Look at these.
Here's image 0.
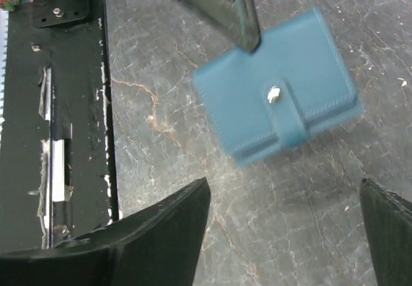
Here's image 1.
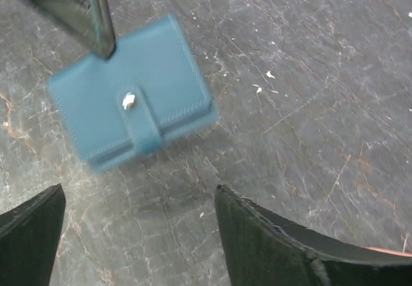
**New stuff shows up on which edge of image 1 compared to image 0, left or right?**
right

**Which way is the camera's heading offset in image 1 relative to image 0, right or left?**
right

